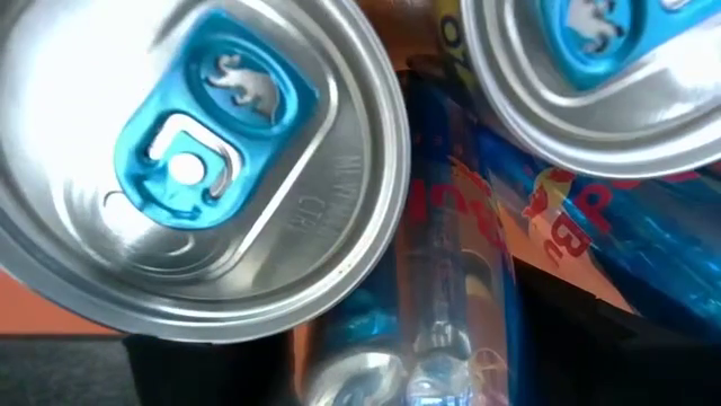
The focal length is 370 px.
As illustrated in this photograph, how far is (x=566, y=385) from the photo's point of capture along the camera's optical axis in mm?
69

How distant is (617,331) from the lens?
2.44 inches

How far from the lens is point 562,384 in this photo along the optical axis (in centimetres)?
6.9

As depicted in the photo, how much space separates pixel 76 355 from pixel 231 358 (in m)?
0.025

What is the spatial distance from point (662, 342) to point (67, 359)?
0.080 meters

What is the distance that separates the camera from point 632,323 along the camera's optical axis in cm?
6.5

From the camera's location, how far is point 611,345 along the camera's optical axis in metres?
0.058

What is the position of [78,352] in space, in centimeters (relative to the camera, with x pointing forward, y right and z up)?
(3.5, -2.7, -1.4)

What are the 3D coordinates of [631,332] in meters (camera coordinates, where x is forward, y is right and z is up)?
(0.061, 0.046, -0.021)

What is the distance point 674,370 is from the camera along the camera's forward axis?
4.9 cm

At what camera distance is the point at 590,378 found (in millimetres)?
62

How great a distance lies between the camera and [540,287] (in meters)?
0.080

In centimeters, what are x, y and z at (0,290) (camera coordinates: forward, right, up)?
(14.3, -14.3, -3.3)

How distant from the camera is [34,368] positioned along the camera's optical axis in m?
0.035
